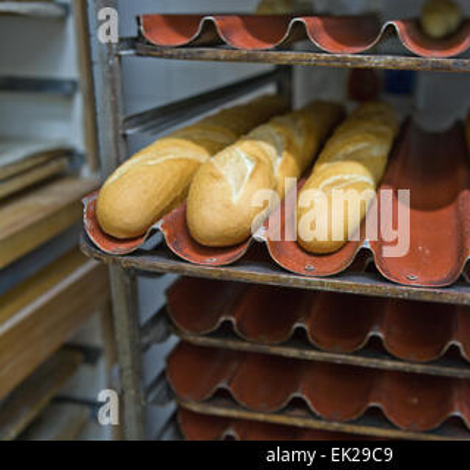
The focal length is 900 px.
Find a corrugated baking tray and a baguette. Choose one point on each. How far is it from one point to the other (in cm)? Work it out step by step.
Corrugated baking tray: pixel (428, 226), depth ≈ 83.4 cm
Baguette: pixel (172, 168), depth ≈ 81.2 cm
Offset across the image ≈ 24.0 cm
Depth offset = 83.4 - 81.2 = 2.2 cm
Distance = √(offset across the image² + depth offset²) = √(24.0² + 2.2²) = 24.1 cm
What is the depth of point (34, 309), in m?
1.027
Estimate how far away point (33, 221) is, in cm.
102.7
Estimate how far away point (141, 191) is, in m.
0.780
